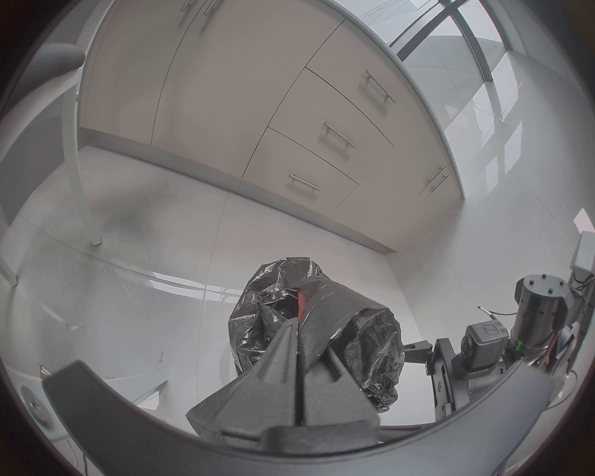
How far apart, point to point, are pixel (174, 317) and pixel (326, 184)?
(A) 47.8 inches
(B) 26.9 inches
B
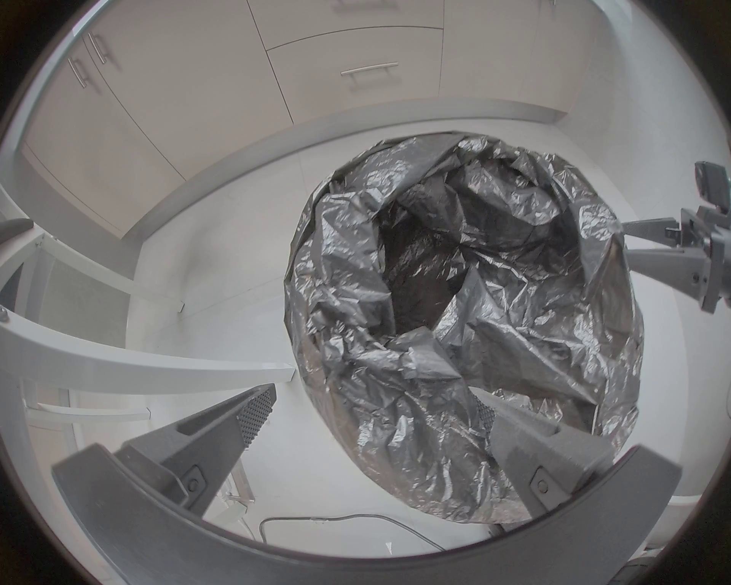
How far apart, point to point, are pixel (313, 257) and pixel (365, 244)?
(A) 4.0 inches
(B) 1.0 inches
(C) 1.6 inches
(D) 2.6 inches
B
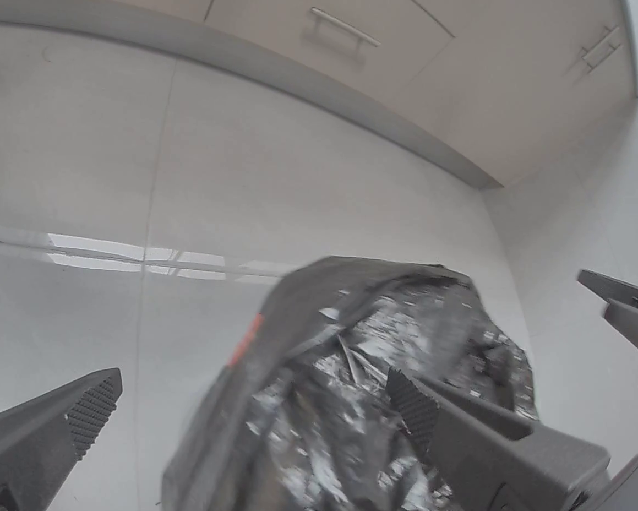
How far apart, point to point, are pixel (70, 58) and pixel (489, 123)?
(A) 40.7 inches
(B) 21.4 inches
A
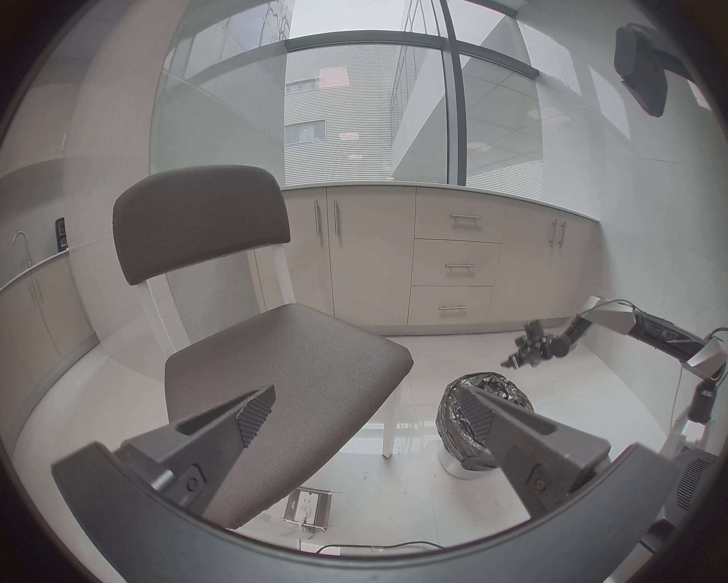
How far apart, point to point, are pixel (358, 460) and pixel (427, 235)?
(A) 5.3 inches
(B) 18.6 inches
(C) 34.8 inches
(D) 10.0 inches
C
